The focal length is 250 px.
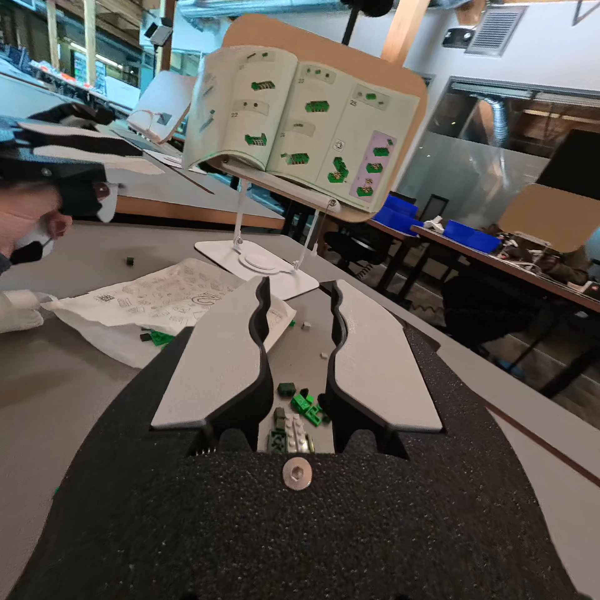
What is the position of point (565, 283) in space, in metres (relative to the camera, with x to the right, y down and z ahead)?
(1.663, -0.103, 1.575)

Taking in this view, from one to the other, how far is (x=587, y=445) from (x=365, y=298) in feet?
1.68

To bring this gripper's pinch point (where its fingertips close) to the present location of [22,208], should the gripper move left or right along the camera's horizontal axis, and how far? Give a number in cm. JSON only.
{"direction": "left", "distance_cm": 21.7}

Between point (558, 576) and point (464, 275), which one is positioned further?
point (464, 275)

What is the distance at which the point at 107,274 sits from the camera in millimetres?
323

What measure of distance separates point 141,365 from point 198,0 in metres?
6.99

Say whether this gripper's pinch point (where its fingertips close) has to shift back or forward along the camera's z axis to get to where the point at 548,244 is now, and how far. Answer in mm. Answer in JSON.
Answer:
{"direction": "forward", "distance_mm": 1071}

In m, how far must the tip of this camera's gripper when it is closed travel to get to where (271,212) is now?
0.70

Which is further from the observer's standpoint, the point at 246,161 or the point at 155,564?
the point at 246,161

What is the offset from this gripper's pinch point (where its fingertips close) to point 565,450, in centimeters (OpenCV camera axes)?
(35.4, 21.1, 19.3)

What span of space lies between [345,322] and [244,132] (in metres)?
0.38

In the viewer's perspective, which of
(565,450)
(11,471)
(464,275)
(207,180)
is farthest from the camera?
(464,275)

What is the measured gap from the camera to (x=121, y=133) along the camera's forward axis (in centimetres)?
117.3

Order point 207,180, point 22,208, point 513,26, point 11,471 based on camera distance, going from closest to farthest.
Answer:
point 11,471, point 22,208, point 207,180, point 513,26

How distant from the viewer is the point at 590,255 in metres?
2.61

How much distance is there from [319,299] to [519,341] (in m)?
3.59

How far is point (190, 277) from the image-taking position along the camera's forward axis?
0.37 m

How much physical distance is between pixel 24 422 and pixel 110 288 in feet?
0.51

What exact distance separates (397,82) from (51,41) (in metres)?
7.37

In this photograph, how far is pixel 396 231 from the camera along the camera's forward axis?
5.271 ft

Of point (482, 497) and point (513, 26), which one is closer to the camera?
point (482, 497)

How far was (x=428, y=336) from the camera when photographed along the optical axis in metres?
0.51

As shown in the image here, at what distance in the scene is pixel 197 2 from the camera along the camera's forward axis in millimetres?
4453

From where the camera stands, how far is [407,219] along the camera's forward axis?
167.5 centimetres

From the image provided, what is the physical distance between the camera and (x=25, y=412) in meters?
0.17

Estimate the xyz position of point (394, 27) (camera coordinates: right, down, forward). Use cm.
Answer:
(83.3, -240.5, 221.8)

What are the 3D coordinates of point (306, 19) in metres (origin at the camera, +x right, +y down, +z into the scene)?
(0.098, -4.275, 3.841)
